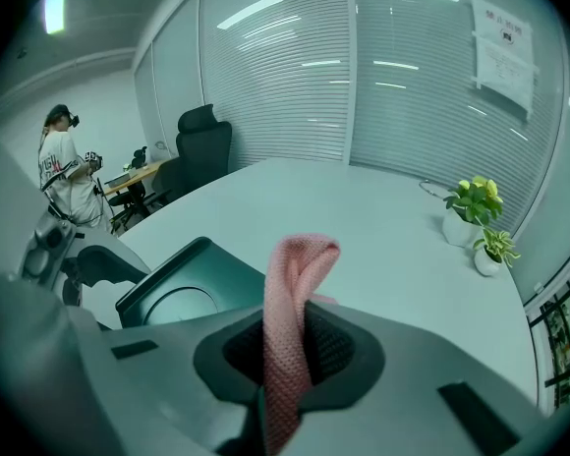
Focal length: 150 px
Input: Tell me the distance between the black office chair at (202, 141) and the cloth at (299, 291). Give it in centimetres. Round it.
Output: About 117 centimetres apart.
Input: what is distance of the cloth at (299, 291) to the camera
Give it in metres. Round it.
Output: I'd estimate 0.09 metres.
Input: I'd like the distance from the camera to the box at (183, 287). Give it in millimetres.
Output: Estimated at 131 millimetres.
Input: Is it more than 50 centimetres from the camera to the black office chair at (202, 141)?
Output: Yes
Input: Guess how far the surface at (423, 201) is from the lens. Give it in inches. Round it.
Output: Close to 14 inches.
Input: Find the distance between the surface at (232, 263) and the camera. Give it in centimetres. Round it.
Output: Looks like 16 centimetres.
